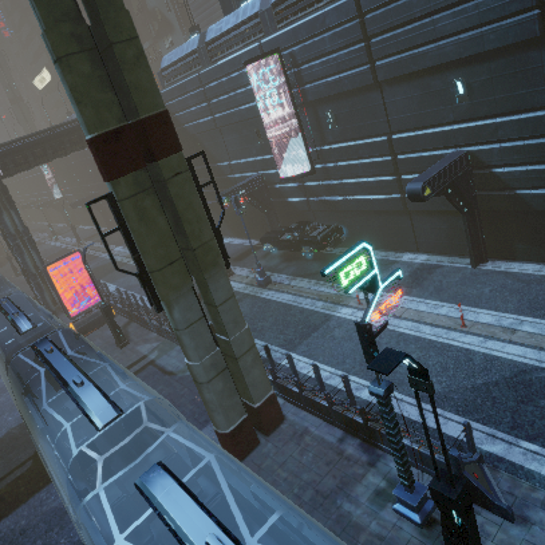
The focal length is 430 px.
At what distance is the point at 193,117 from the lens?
2838 cm

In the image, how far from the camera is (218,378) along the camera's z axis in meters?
12.4

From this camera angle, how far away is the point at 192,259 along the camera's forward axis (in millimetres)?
11625

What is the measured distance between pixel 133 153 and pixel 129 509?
760 cm

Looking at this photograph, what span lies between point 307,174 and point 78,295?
66.8 feet

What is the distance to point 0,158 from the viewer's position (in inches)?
976

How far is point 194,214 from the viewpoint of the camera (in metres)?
11.2

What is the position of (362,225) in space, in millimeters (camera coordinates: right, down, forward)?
(4592, -2596, 23532)

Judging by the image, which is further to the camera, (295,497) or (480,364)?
(480,364)

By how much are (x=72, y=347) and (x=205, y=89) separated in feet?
62.1

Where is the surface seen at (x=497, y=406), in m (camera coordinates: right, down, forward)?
(5.92, 3.52, 12.91)

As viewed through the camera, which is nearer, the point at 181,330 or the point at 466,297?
the point at 181,330

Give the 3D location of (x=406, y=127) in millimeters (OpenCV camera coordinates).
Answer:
(5627, -6305, 18971)

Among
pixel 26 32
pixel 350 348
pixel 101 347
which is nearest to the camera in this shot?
pixel 350 348

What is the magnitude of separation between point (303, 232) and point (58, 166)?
45.1m

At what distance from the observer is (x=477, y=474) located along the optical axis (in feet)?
35.5

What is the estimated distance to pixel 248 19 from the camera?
21.8 m

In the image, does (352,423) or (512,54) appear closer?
(352,423)

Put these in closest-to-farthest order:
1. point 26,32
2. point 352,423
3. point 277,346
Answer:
point 352,423 → point 277,346 → point 26,32

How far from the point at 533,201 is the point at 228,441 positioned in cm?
1384

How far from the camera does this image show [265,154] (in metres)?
26.0

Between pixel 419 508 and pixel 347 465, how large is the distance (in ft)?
7.30

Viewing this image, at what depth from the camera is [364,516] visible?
11.1 metres
